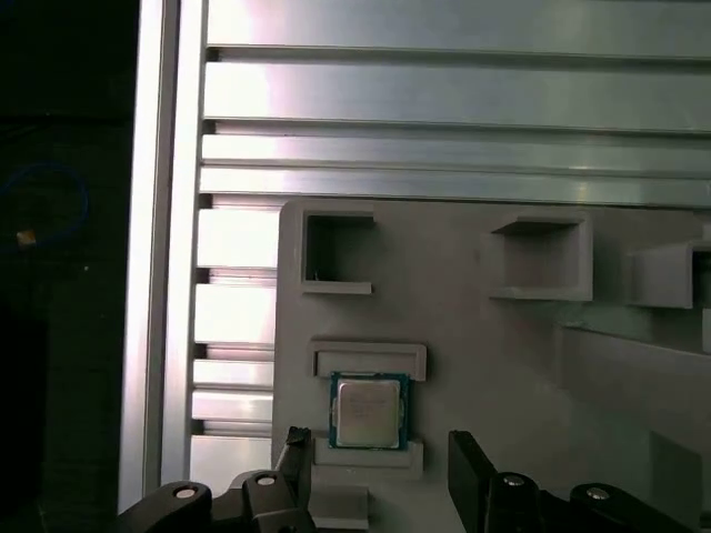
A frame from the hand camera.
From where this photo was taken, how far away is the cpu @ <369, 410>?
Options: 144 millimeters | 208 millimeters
208 millimeters
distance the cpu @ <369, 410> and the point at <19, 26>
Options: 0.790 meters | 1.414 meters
1.414 meters
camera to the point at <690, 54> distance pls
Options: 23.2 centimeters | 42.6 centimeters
23.2 centimeters
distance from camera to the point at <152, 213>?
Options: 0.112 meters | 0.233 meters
0.233 meters
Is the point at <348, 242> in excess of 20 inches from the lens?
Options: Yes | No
No
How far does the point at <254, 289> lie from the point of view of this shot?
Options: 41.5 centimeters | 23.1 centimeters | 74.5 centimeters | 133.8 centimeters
23.1 centimeters
